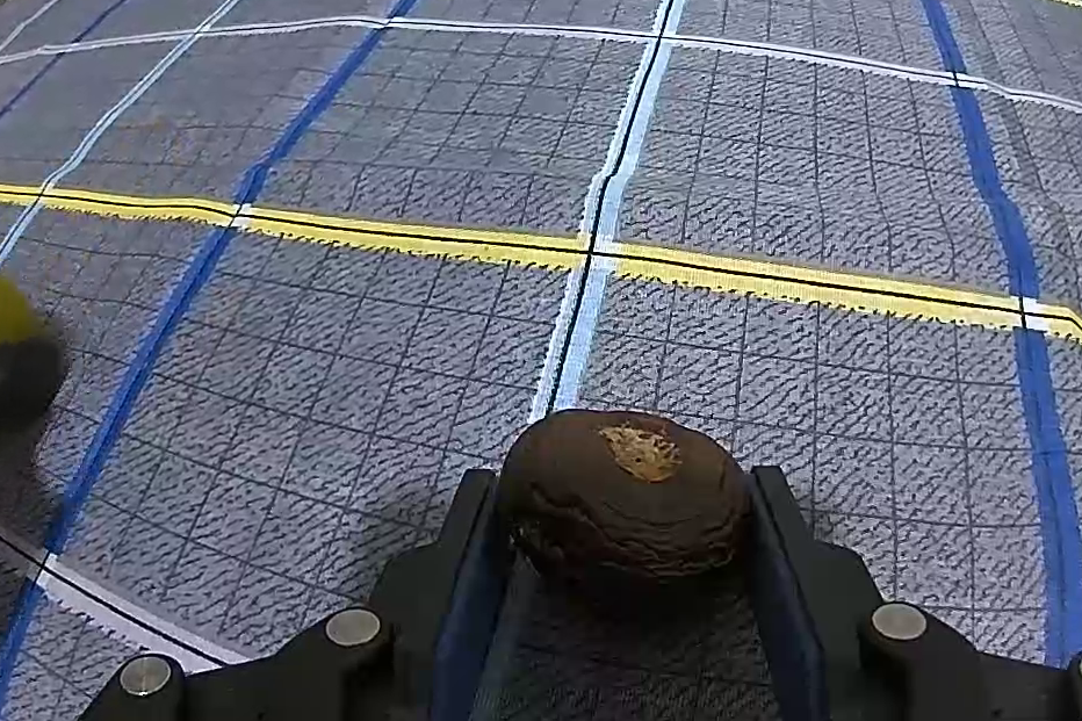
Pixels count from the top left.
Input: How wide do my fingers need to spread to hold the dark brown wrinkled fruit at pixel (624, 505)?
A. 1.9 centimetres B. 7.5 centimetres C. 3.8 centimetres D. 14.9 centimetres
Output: C
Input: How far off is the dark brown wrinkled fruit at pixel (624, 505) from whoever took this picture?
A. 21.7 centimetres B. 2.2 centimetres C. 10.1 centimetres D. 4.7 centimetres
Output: C
